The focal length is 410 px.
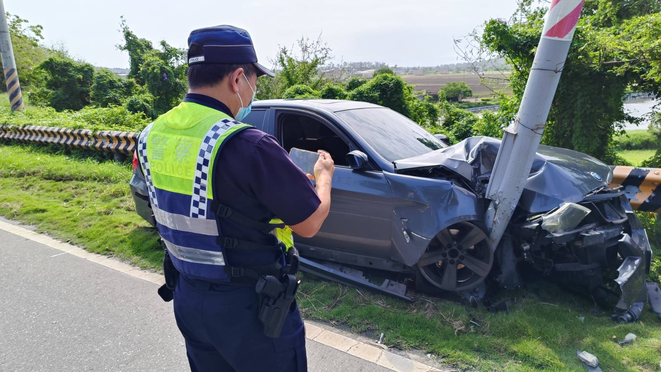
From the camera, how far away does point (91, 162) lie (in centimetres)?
894

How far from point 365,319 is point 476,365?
3.06 ft

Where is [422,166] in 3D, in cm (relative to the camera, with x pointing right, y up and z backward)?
(78, 16, -350)

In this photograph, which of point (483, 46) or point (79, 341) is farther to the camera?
point (483, 46)

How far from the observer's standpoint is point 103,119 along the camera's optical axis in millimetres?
11383

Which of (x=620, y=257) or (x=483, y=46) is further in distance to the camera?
(x=483, y=46)

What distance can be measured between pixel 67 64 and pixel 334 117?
56.7 feet

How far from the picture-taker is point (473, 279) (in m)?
3.56

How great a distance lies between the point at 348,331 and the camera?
131 inches

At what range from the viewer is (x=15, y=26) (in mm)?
33062

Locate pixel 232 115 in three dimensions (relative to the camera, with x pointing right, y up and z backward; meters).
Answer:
(-0.38, 0.27, -1.61)

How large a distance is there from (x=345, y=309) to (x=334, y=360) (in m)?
0.61

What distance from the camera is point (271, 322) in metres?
1.55

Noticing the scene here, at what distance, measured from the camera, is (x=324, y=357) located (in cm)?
302

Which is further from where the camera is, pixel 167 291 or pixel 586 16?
pixel 586 16

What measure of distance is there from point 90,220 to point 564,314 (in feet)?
19.5

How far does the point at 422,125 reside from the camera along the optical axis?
27.8 feet

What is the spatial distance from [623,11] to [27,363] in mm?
11590

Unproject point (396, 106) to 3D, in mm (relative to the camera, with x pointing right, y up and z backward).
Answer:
(1389, 1664, -8656)

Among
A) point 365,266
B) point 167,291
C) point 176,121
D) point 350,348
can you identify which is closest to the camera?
point 176,121

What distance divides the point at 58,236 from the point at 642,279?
6362 millimetres

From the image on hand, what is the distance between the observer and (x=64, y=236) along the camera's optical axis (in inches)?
213

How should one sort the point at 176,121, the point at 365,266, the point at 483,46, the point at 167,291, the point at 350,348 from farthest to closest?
the point at 483,46 → the point at 365,266 → the point at 350,348 → the point at 167,291 → the point at 176,121
